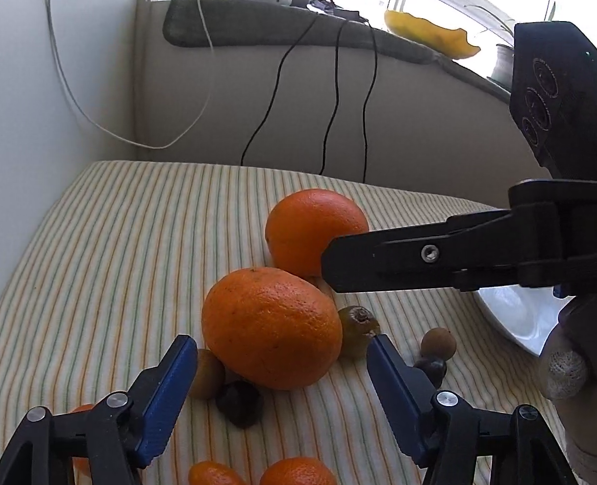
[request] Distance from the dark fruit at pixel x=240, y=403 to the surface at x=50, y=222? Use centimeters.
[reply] 22.9
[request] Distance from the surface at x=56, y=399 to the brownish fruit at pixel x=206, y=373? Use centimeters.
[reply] 9.4
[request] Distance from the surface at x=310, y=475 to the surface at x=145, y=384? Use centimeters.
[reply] 8.0
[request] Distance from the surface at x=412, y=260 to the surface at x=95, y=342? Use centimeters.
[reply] 17.7
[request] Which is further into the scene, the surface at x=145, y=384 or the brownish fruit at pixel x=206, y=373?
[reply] brownish fruit at pixel x=206, y=373
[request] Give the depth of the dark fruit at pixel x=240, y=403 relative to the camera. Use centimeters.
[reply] 13.0
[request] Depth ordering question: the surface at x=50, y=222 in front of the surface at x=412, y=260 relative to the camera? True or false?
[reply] false
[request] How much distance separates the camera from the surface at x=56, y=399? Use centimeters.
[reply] 10.9
